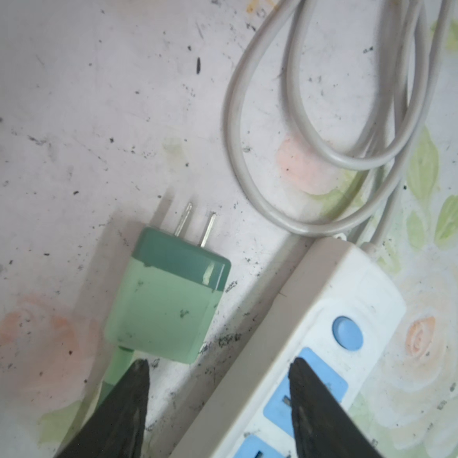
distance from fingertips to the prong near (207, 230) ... 6.5 cm
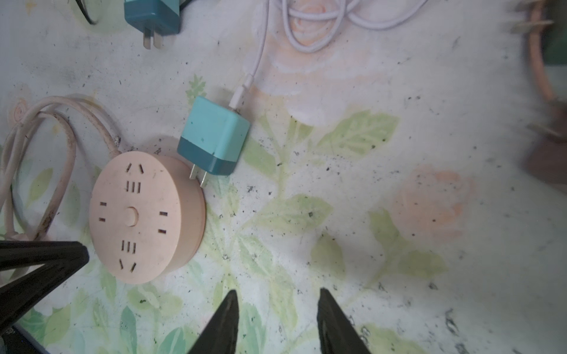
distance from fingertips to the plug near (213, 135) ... 10.6 cm
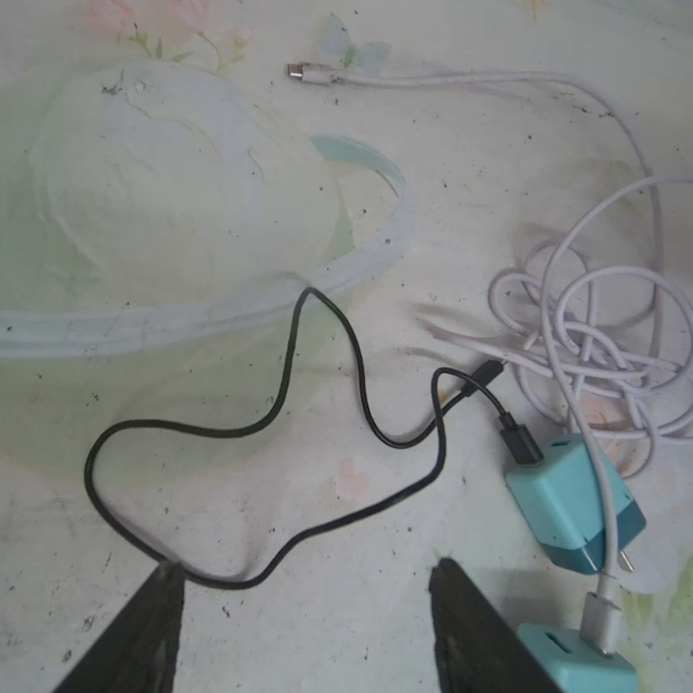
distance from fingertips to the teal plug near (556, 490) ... 14.1 cm
